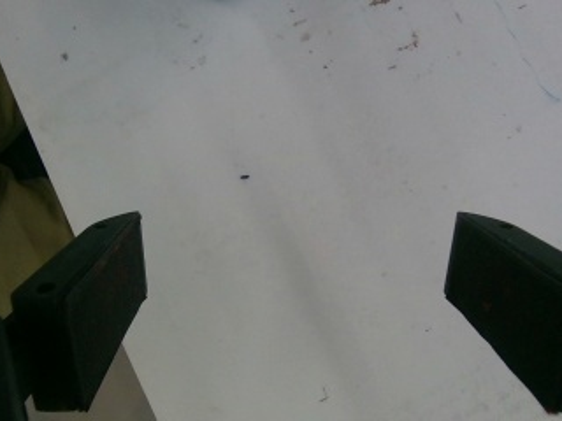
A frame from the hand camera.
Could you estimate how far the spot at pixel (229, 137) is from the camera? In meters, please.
Depth: 0.236 meters.
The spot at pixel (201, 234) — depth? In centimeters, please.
Roughly 23.4 centimeters from the viewpoint.
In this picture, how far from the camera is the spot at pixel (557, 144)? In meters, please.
Roughly 0.241 meters from the viewpoint.
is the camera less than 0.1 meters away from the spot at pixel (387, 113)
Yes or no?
no
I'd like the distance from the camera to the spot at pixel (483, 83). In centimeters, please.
24.1 centimeters, roughly.
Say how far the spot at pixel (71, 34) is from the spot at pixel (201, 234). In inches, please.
approx 6.1 inches
